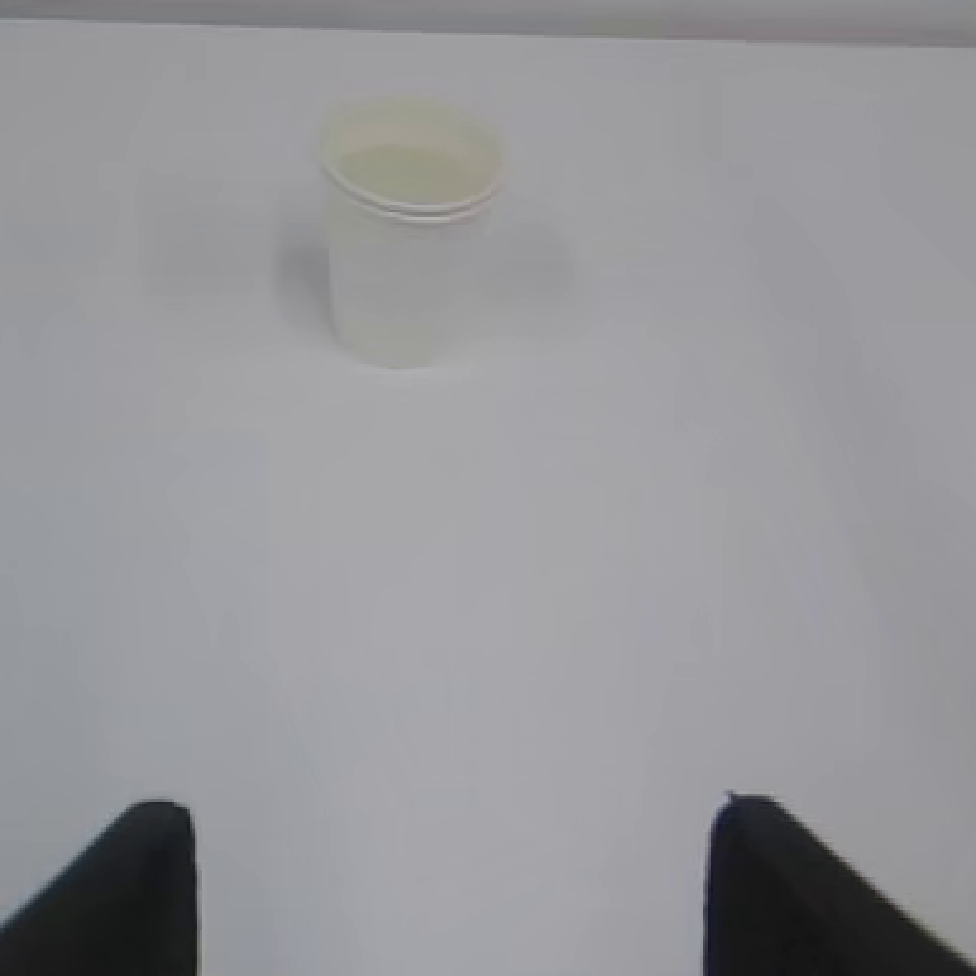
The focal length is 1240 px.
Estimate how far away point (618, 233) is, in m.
0.60
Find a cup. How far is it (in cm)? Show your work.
Position in the image: (410, 165)
Opposite edges: (410, 97), (410, 365)
Size in the image = 365 − 97 = 268 px
Real size ≈ 10.5 cm
Distance from the camera = focal length × real size ÷ size in the image = 1240 × 10.5 ÷ 268 = 48.6 cm
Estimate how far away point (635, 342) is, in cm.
55.4
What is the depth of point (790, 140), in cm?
66.4
